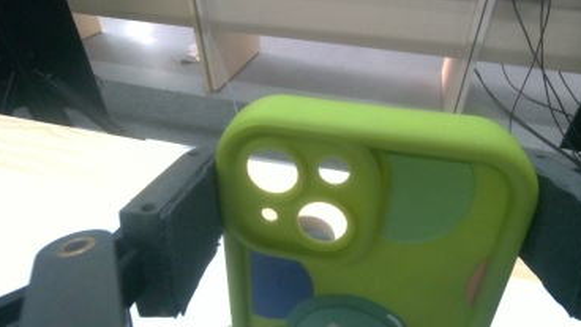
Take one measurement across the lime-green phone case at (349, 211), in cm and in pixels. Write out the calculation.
Actual size ≈ 7.6 cm
Opposite edges: (223, 211), (532, 211)
Apparent size = 532 − 223 = 309 px
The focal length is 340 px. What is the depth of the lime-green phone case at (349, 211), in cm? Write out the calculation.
Depth = focal length × actual size / apparent size = 340 × 7.6 / 309 = 8.4 cm
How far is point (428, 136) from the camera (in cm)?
7.8
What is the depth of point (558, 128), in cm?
152.3
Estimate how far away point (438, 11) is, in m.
1.323
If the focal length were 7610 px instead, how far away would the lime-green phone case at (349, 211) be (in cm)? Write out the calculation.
Depth = focal length × actual size / apparent size = 7610 × 7.6 / 309 = 187.2 cm
